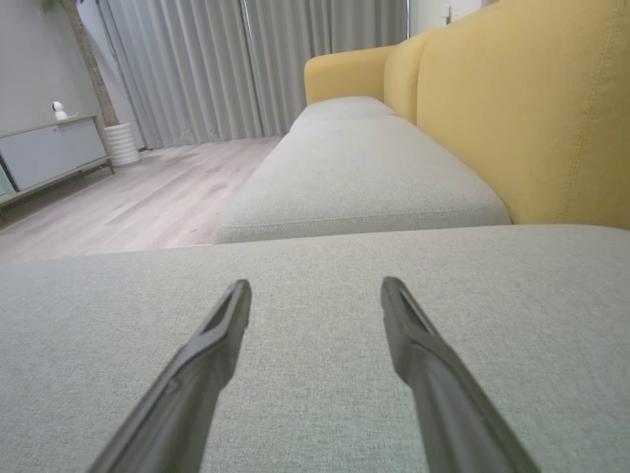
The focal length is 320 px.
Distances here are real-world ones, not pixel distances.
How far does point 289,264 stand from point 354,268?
0.237ft

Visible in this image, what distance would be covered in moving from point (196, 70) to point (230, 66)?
0.363m

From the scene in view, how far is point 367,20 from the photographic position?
10.326 feet

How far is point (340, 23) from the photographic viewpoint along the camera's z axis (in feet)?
10.418

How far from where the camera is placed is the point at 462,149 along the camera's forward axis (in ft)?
2.808

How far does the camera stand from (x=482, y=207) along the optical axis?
0.563 m

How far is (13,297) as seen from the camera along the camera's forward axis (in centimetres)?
36.0

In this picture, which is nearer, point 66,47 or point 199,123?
point 66,47

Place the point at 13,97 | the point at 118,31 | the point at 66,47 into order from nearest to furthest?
the point at 13,97, the point at 66,47, the point at 118,31

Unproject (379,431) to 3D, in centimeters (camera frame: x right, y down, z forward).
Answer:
(3.7, 11.0, 17.4)

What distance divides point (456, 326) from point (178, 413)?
0.741ft

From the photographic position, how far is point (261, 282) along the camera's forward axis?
319 mm

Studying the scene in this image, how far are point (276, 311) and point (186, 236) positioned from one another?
1.263 metres

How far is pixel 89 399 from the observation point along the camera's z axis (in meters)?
0.211

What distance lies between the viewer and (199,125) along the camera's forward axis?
3674mm

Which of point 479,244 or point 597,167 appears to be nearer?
point 479,244

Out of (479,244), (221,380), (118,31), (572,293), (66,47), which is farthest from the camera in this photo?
(118,31)

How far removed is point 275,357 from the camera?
8.97 inches

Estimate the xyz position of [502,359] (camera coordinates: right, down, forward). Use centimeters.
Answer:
(12.5, 8.2, 21.0)

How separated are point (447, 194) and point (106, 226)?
1690 millimetres

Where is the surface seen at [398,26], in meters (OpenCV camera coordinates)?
(0.779, -1.951, 3.153)

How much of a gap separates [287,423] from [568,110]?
547 mm

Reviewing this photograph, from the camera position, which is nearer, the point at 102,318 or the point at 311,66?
the point at 102,318
